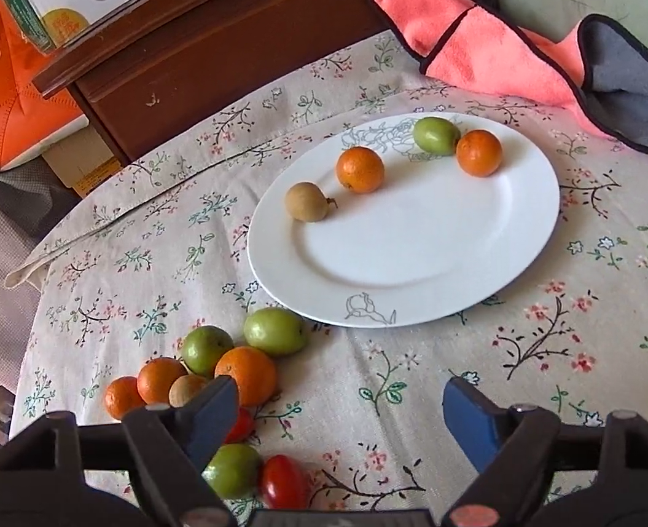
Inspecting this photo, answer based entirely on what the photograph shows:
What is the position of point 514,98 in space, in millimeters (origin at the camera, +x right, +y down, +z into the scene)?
(163, -144, 354)

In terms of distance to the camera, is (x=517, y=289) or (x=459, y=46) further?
(x=459, y=46)

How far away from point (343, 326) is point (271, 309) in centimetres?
4.0

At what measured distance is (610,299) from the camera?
0.20m

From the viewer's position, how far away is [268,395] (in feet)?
0.76

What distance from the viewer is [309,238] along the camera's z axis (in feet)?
0.99

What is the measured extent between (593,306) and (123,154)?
470 mm

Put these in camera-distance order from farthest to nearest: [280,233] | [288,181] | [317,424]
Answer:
[288,181]
[280,233]
[317,424]

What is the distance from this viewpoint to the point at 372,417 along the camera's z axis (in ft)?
0.68

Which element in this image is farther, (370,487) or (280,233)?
(280,233)

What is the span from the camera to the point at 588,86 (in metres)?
0.30

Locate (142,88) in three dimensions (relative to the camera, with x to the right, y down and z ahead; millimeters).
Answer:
(-186, -179, 417)

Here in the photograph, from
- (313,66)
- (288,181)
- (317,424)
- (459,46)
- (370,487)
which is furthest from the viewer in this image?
(313,66)

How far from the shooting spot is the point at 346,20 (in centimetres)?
41.6

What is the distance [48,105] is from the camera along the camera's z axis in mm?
474

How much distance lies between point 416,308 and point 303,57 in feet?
1.04

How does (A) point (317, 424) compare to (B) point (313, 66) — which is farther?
(B) point (313, 66)

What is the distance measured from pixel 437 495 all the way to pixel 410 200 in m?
0.19

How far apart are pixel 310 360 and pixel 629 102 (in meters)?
0.30

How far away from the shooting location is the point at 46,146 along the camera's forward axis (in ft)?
1.68

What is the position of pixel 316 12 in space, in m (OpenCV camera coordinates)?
(-0.009, -0.247, 0.404)

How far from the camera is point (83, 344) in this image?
1.109ft

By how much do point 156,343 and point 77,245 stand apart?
0.739 ft
